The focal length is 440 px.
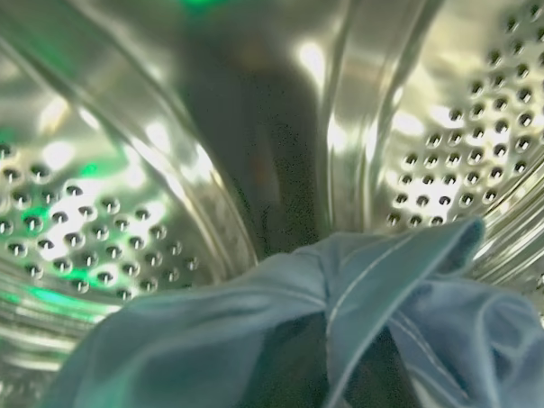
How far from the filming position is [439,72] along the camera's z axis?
0.228m

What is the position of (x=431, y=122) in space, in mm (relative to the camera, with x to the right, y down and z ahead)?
(92, -47, 246)

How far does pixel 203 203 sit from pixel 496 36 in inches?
7.36

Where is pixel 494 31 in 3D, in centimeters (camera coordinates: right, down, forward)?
(11.5, -9.1, 21.5)

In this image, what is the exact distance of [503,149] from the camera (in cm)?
25.8

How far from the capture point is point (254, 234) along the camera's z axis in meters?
0.275

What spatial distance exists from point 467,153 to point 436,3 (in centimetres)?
9.6

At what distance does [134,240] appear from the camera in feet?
0.926

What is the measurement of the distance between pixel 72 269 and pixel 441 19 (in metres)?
0.256

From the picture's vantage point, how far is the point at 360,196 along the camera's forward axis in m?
0.262

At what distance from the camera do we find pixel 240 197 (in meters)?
0.262

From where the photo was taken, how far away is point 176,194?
0.268 metres

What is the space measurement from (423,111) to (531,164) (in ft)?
0.277

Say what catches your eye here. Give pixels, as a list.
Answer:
- clothes [199,386]

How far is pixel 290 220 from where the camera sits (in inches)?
10.43
